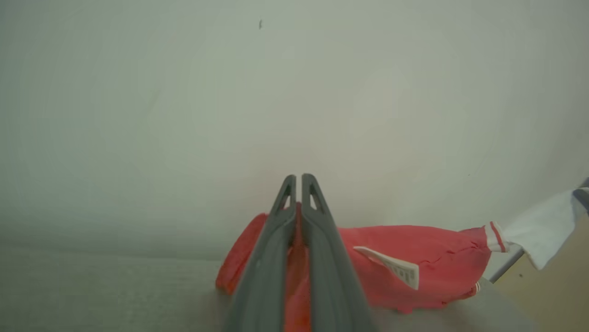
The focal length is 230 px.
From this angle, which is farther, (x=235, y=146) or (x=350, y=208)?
(x=350, y=208)

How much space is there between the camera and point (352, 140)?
1.254 feet

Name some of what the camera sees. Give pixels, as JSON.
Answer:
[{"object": "garment", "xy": [441, 258]}]

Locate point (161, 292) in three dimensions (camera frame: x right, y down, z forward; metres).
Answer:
(-0.125, 0.109, 0.200)

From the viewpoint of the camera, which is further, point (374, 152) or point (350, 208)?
point (350, 208)

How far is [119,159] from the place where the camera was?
0.902 feet

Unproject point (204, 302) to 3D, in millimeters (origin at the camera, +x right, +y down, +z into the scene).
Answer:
(-89, 124, 212)

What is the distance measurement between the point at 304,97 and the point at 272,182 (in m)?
0.142

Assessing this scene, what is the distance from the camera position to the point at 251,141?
12.75 inches

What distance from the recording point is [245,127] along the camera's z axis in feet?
1.023

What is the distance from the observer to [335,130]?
1.187 feet

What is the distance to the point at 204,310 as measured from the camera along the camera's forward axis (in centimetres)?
20.4

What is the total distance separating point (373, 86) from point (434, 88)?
0.425 feet

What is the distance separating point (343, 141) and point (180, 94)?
25.1 centimetres

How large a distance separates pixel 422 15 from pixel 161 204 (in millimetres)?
477

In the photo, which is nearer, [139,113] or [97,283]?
[97,283]

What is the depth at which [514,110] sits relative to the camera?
0.473m

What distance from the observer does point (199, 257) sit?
38.5cm
